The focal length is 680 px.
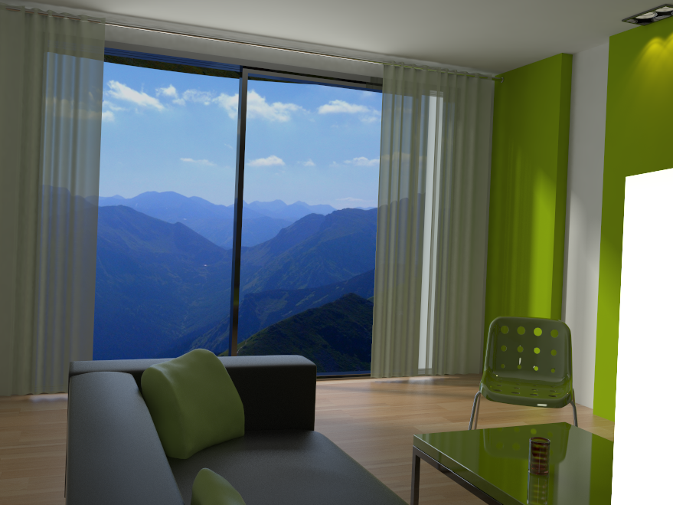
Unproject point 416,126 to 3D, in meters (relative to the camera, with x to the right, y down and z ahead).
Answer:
(0.67, -1.04, 5.58)

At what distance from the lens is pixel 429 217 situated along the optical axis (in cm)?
563

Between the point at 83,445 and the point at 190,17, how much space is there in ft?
11.8

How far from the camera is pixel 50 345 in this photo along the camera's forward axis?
15.2 feet

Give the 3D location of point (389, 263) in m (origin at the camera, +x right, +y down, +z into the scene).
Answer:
(0.43, 0.09, 5.55)

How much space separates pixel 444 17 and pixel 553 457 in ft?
9.59

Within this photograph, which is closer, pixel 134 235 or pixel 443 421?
pixel 443 421

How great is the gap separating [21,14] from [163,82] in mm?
6616

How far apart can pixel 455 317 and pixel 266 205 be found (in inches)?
248

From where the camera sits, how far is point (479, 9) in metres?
4.23

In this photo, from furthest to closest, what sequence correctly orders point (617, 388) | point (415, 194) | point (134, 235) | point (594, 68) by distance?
1. point (134, 235)
2. point (415, 194)
3. point (594, 68)
4. point (617, 388)

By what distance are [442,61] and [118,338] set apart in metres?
7.43

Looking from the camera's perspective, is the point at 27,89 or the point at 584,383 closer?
the point at 27,89

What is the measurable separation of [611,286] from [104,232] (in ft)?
27.0

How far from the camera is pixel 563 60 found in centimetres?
513

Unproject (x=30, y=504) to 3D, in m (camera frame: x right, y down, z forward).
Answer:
(-1.29, 1.06, 2.91)

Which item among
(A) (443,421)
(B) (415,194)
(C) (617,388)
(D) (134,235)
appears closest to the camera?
(C) (617,388)

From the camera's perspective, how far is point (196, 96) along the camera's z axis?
11.1 metres

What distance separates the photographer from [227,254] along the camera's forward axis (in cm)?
1140

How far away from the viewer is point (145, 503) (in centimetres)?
142

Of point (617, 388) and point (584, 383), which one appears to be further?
point (584, 383)

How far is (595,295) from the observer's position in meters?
4.88

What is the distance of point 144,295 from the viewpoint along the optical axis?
11.0m
